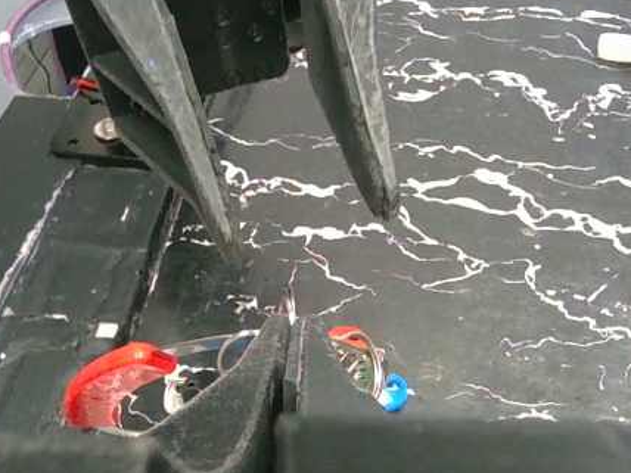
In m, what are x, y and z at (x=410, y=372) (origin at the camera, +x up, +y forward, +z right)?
(-0.066, 0.309, 0.046)

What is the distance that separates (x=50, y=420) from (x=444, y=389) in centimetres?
18.4

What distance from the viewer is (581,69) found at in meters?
0.471

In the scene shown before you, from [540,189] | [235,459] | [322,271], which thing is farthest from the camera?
[540,189]

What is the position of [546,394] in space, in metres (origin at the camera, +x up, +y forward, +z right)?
(-0.076, 0.303, 0.111)

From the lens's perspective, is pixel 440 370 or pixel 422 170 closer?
pixel 440 370

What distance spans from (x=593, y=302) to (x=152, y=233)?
246 mm

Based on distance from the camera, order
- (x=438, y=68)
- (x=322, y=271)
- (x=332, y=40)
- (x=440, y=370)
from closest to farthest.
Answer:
(x=332, y=40), (x=440, y=370), (x=322, y=271), (x=438, y=68)

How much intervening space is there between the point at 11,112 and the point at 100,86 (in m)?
0.276

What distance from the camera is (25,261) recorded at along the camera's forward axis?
0.347 m

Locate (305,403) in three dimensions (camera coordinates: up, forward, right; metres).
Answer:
(-0.023, 0.090, -0.001)

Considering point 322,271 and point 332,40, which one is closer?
point 332,40

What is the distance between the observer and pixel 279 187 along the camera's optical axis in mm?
387

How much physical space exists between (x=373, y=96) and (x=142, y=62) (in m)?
0.055

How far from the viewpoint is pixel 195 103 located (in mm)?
155

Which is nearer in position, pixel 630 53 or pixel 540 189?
pixel 540 189

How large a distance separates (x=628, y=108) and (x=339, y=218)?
0.232 metres

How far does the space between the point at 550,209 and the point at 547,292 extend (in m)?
0.062

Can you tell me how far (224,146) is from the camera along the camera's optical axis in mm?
409

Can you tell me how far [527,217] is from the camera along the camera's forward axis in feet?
1.232

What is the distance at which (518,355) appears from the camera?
31.6 cm

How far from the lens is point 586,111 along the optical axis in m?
0.440

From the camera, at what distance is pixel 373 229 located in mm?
368
